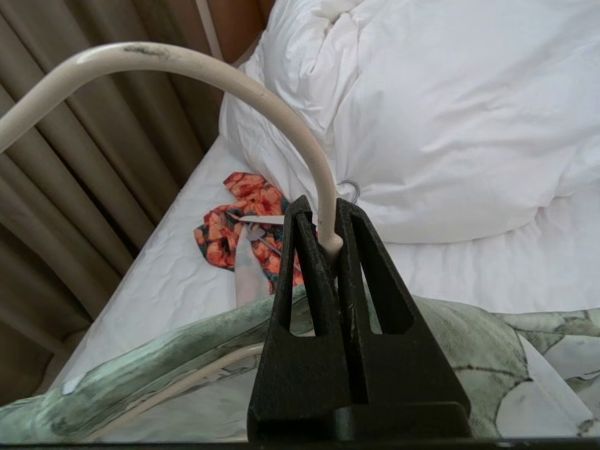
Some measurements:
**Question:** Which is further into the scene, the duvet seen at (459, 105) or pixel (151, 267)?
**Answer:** pixel (151, 267)

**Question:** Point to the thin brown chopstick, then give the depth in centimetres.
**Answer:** This photo doesn't show any thin brown chopstick.

